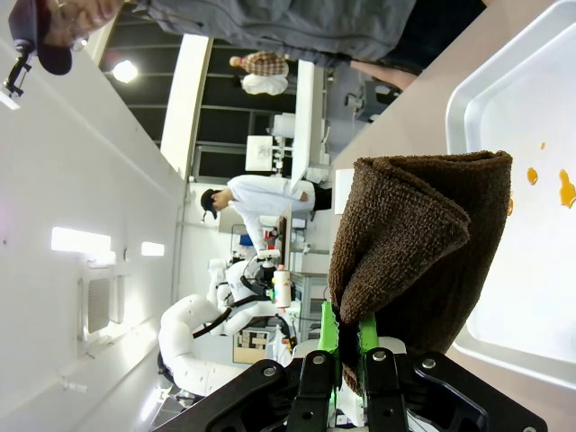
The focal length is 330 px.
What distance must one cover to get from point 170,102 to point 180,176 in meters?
1.311

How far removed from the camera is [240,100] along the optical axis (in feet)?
18.379

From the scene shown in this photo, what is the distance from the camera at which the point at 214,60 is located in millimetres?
5410

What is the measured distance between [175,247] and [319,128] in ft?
13.637

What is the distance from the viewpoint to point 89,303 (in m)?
2.492

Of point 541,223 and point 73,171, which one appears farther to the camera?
point 73,171

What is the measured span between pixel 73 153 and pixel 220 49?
13.862 feet

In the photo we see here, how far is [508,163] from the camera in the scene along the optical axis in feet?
0.362

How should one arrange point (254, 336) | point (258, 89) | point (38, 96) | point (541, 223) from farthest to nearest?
point (258, 89)
point (254, 336)
point (38, 96)
point (541, 223)

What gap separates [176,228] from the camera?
5.532 metres

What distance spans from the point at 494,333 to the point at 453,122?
0.291 metres

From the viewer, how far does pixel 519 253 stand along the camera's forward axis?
0.968ft

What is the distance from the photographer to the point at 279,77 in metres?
4.880

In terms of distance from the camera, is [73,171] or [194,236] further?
[194,236]

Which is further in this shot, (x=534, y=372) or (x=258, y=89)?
(x=258, y=89)

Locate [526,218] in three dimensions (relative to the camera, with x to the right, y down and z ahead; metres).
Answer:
(0.263, -0.008, 0.287)

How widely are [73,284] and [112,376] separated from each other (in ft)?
3.952

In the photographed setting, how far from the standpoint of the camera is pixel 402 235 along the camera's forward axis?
0.112 m

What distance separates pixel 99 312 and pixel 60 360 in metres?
0.782

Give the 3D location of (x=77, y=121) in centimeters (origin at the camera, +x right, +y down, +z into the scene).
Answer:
(-162.5, -82.3, 216.1)

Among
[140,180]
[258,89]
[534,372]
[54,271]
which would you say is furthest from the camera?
[258,89]

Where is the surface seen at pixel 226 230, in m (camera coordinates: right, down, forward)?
(-1.011, 0.087, 5.787)

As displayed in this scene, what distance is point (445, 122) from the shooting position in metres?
0.462
